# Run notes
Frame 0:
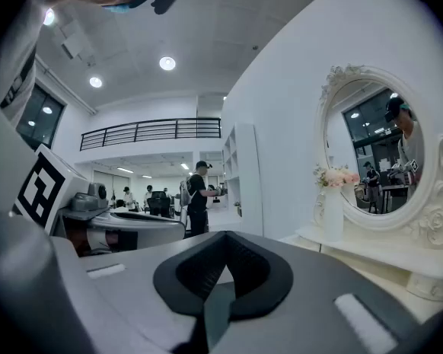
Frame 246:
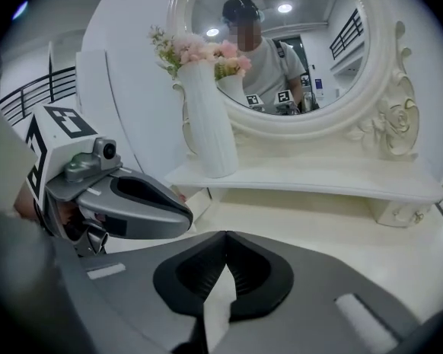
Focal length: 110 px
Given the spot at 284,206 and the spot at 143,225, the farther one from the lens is the spot at 284,206.
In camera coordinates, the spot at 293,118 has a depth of 0.20 m.
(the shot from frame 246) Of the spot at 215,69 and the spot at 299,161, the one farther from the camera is the spot at 215,69.
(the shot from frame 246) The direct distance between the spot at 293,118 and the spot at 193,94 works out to 0.21 m.
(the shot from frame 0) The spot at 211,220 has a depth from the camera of 1.35 m.
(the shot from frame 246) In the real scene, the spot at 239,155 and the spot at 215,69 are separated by 0.26 m, point to point.
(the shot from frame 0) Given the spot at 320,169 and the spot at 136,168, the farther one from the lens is the spot at 136,168.
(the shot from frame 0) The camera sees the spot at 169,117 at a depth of 3.32 m.
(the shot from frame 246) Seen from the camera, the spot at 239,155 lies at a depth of 0.31 m.
